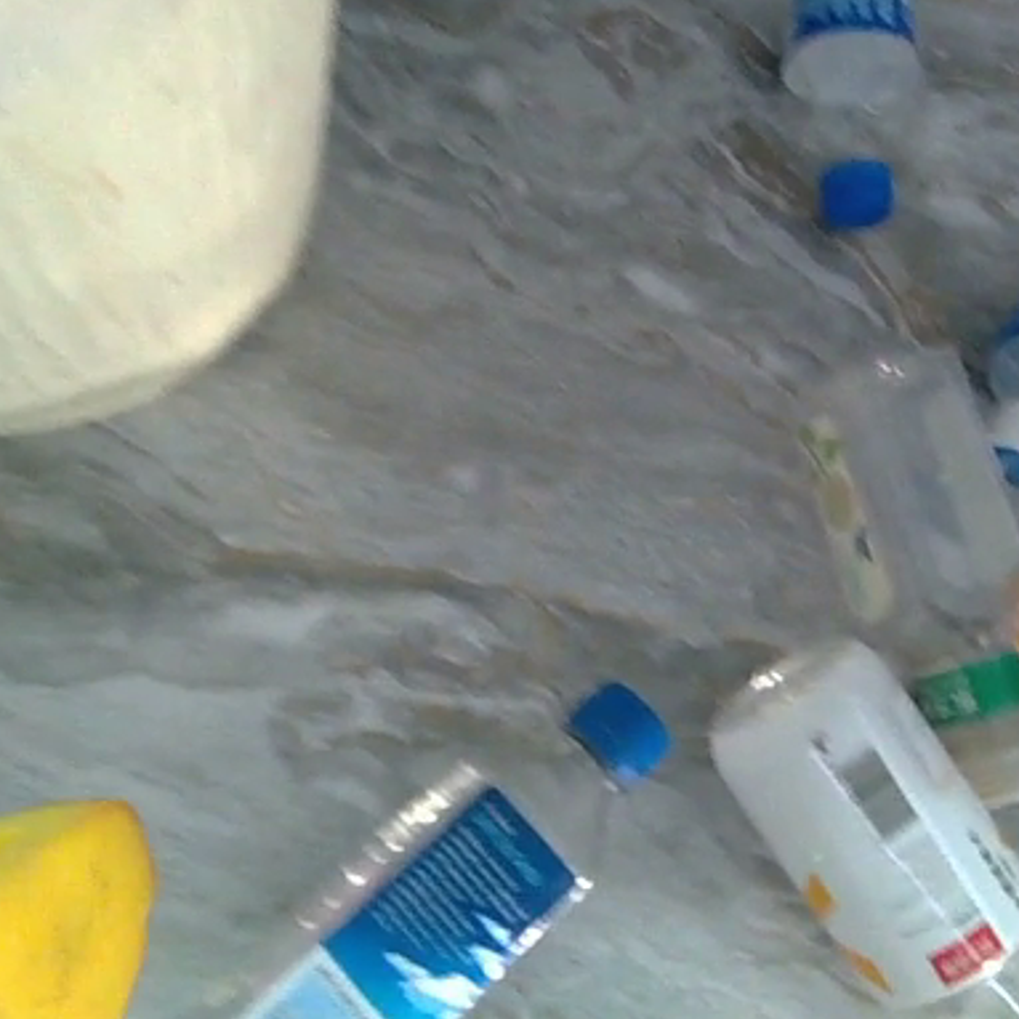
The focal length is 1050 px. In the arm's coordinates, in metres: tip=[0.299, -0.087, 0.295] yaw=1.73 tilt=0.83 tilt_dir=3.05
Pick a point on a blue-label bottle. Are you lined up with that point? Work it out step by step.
Blue-label bottle: at (416, 913)
Spot straight below the gripper: (466, 850)
Offset right in the image ≈ -0.013 m
Offset up in the image ≈ -0.017 m
Image right, in the arm's axes = (cos(yaw), sin(yaw)) = (cos(1.73), sin(1.73)) = (-0.159, 0.987)
Image up, in the arm's axes = (-sin(yaw), cos(yaw)) = (-0.987, -0.159)
Move = offset right * image right + offset up * image up = -0.013 * (-0.159, 0.987) + (-0.017) * (-0.987, -0.159) = (0.019, -0.010) m
New position = tip + move = (0.299, -0.087) + (0.019, -0.010) = (0.318, -0.097) m
Distance to move = sqrt(0.019^2 + (-0.010)^2) = 0.021 m
Lined up (within 0.02 m)? 0.021 >= 0.02, so no
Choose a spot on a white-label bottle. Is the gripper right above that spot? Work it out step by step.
White-label bottle: at (879, 847)
Spot straight below the gripper: (466, 850)
Offset right in the image ≈ 0.123 m
Offset up in the image ≈ 0.001 m
Image right, in the arm's axes = (cos(yaw), sin(yaw)) = (cos(1.73), sin(1.73)) = (-0.159, 0.987)
Image up, in the arm's axes = (-sin(yaw), cos(yaw)) = (-0.987, -0.159)
Move = offset right * image right + offset up * image up = 0.123 * (-0.159, 0.987) + 0.001 * (-0.987, -0.159) = (-0.021, 0.121) m
New position = tip + move = (0.299, -0.087) + (-0.021, 0.121) = (0.278, 0.034) m
Distance to move = sqrt((-0.021)^2 + 0.121^2) = 0.123 m
Lined up (within 0.02 m)? 0.123 >= 0.02, so no
